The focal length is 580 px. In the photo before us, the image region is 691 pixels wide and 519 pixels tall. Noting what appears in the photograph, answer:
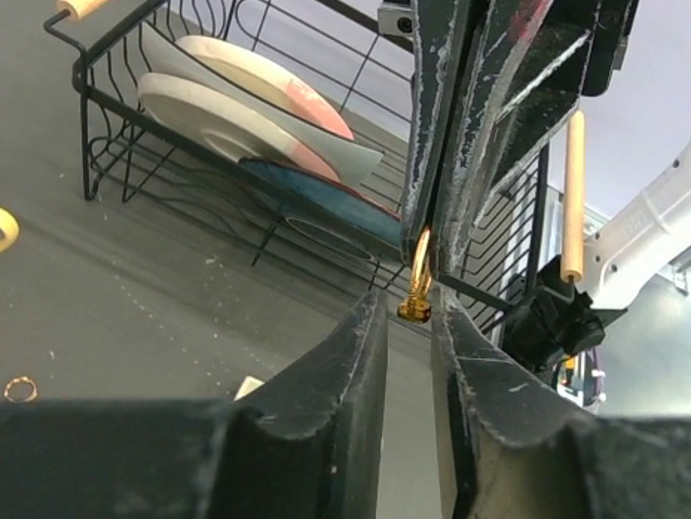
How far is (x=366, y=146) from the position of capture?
19.21 inches

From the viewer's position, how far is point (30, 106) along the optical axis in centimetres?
61.7

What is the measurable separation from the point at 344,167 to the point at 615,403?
44.6 centimetres

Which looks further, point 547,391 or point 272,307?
point 272,307

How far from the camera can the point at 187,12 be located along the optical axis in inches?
30.21

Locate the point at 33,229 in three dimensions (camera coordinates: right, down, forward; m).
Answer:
(-0.278, -0.027, 0.545)

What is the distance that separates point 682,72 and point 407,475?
584 mm

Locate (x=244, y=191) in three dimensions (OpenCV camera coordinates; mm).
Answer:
(-110, -76, 653)

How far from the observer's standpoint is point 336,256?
65.2cm

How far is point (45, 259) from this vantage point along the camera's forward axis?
53.4 centimetres

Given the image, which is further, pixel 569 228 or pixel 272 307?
pixel 272 307

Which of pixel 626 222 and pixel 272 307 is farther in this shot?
pixel 272 307

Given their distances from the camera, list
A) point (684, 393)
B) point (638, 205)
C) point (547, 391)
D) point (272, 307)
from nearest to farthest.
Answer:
point (547, 391)
point (638, 205)
point (272, 307)
point (684, 393)

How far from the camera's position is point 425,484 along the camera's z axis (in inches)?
21.20

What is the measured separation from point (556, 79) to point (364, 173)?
352 millimetres

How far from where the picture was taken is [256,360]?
1.807 ft

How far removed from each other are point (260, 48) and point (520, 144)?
69.6cm

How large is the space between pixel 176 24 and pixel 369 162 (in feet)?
1.379

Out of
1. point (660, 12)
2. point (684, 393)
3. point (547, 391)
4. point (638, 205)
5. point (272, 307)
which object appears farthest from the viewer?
point (684, 393)

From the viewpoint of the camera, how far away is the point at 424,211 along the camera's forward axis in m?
0.128

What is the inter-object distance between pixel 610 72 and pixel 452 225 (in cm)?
7.9

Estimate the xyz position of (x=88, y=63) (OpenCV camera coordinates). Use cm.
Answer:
(-20.9, -16.1, 48.5)

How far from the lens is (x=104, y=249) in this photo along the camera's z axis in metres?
0.560
